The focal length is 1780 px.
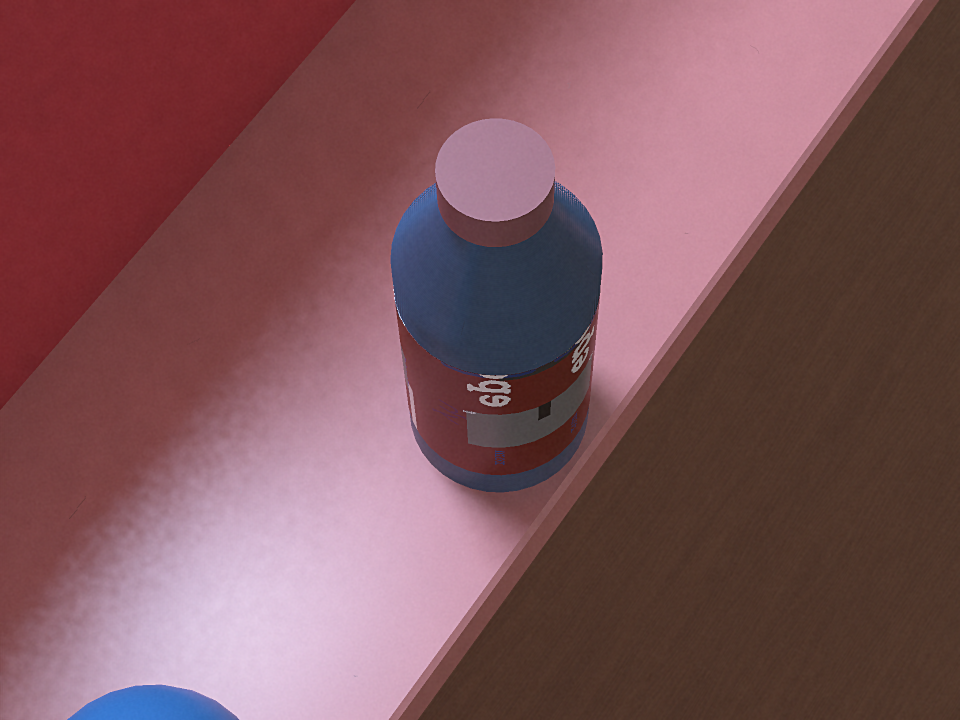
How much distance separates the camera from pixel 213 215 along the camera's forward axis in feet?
2.003

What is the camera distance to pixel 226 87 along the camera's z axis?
59.8 centimetres

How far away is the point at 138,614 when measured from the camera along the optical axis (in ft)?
1.804

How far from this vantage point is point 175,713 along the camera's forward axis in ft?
1.565

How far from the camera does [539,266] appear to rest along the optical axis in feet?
1.511

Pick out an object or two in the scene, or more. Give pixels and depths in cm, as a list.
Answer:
- bottle (497, 310): 46.5 cm

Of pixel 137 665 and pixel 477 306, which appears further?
pixel 137 665

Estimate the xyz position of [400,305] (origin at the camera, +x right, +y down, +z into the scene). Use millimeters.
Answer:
(-22, -15, 485)

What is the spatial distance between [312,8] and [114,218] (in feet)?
0.350

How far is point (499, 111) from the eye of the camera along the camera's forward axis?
62.7 cm

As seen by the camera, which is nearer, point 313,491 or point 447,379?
point 447,379

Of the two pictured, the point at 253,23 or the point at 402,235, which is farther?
the point at 253,23

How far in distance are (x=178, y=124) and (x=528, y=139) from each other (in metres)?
0.176

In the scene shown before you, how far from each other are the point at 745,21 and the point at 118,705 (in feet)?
1.087

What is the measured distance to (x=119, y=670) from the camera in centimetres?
54.2

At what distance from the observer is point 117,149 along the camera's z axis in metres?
0.557

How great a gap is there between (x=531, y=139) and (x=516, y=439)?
0.112m

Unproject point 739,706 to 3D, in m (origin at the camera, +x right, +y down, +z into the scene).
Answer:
(0.196, 0.262, 1.349)
